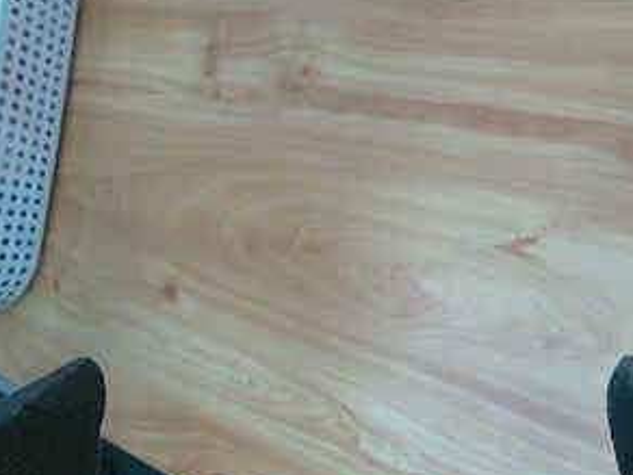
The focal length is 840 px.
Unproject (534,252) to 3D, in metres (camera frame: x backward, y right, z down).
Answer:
(-0.423, 0.111, 0.008)

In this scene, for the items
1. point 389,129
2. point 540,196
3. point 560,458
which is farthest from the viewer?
point 389,129

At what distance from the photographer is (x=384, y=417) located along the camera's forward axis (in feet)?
1.519

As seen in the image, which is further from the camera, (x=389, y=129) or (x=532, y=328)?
(x=389, y=129)

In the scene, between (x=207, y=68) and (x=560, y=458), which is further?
(x=207, y=68)

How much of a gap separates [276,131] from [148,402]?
20.7 centimetres

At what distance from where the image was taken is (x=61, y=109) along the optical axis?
0.707 metres

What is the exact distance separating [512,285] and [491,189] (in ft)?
0.175

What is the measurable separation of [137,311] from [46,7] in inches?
10.09

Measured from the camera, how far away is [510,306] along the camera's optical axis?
42.7 centimetres

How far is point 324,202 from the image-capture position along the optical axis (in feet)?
1.693

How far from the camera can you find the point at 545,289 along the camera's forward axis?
41.6 cm

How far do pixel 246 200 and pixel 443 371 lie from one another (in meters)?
0.187

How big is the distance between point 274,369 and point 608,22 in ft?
0.905

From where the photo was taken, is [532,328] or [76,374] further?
[532,328]

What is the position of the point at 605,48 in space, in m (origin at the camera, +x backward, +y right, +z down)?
(-0.418, 0.146, -0.095)

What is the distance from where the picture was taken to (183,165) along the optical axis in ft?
1.979

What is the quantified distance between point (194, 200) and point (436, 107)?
0.196 metres

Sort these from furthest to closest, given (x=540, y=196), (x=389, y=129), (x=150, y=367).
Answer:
(x=150, y=367)
(x=389, y=129)
(x=540, y=196)

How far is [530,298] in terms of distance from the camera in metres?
0.421

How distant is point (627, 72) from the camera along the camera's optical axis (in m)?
0.408

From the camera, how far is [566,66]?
0.429 m

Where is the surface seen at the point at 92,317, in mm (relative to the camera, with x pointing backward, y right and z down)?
(-639, -167, 61)
